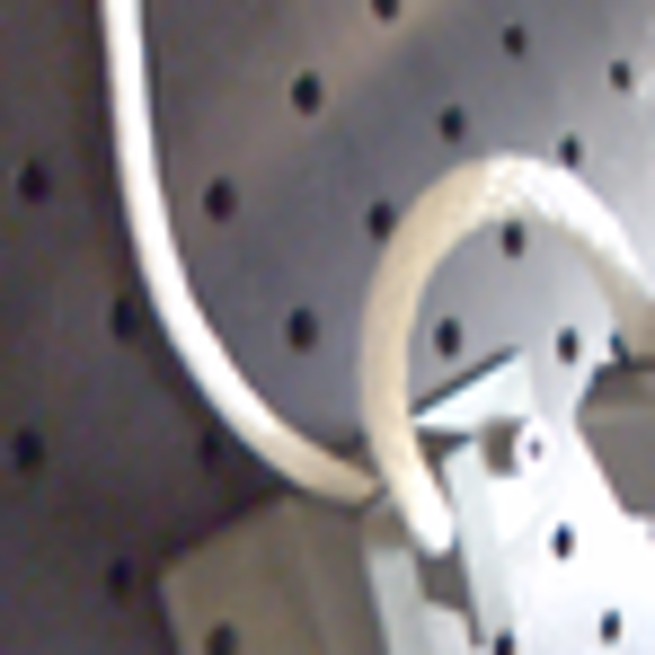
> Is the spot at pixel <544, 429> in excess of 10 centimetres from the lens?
yes
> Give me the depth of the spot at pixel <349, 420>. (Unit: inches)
About 7.4 inches.
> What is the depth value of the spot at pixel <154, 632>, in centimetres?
The depth is 16.7 centimetres.
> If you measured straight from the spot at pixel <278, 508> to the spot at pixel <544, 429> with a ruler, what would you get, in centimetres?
My estimate is 6.3 centimetres.
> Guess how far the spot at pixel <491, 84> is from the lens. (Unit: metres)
About 0.206 metres from the camera.
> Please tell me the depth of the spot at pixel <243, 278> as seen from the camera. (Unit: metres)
Around 0.177 metres.
